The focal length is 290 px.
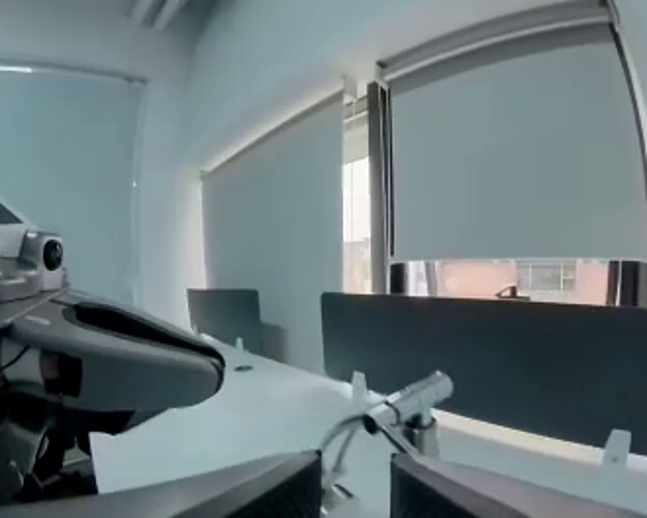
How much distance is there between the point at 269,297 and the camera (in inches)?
52.59

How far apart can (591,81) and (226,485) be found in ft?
3.183

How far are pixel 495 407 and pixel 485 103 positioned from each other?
788 mm

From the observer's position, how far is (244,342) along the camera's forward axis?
1.156 meters

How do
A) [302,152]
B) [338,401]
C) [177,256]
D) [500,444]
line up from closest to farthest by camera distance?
[500,444] < [338,401] < [302,152] < [177,256]

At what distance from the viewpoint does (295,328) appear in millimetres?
1192

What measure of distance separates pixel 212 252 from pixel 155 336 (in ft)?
5.784

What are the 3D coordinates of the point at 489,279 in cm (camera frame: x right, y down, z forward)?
(62.4, 6.2, 101.3)

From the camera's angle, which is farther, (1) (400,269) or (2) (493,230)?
(1) (400,269)

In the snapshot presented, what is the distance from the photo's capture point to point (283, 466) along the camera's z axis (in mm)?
82

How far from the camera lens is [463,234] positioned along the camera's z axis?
76.9cm

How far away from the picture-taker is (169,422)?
58.1cm

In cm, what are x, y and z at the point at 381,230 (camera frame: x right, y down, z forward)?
(19.0, -9.7, 97.6)

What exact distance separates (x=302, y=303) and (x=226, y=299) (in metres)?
0.346

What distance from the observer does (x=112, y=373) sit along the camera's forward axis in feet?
0.370

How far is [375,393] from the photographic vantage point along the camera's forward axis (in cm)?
66.5

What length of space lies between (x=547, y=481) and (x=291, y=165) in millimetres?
1282

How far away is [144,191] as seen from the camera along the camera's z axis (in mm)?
1783

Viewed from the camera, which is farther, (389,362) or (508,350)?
(389,362)

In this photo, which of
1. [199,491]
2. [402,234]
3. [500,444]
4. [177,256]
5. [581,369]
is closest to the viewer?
[199,491]

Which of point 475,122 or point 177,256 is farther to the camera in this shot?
point 177,256

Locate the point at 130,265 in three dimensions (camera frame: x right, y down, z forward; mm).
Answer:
(-1194, 8, 1711)

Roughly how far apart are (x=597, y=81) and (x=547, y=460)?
865 mm
